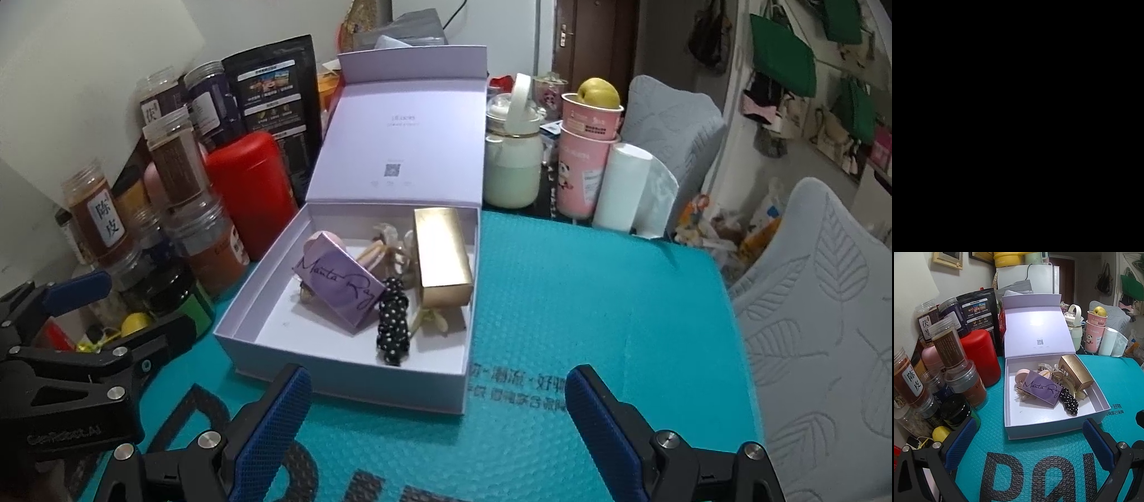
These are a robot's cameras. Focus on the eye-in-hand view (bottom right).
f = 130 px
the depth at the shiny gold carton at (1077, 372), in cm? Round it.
Approximately 29 centimetres.
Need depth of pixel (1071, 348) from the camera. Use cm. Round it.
Depth: 38 centimetres.
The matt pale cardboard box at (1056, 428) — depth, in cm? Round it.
Roughly 23 centimetres from the viewpoint.
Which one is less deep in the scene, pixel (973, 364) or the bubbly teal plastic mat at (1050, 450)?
That's the bubbly teal plastic mat at (1050, 450).
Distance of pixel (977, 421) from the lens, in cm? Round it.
Close to 27 centimetres.
